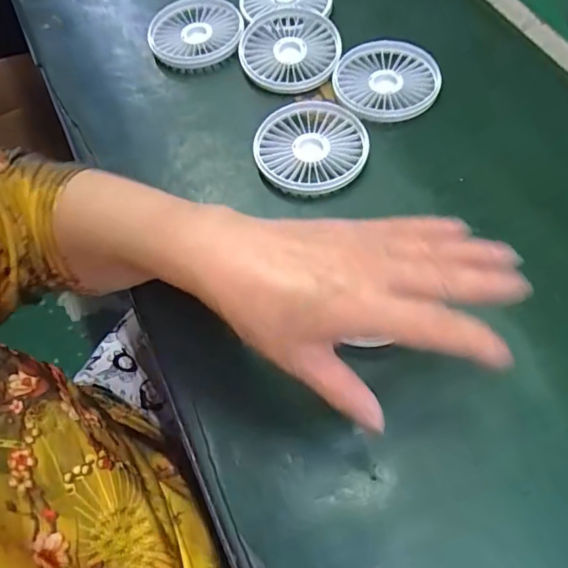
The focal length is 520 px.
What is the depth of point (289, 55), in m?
0.456
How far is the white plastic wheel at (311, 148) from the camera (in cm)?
41.6
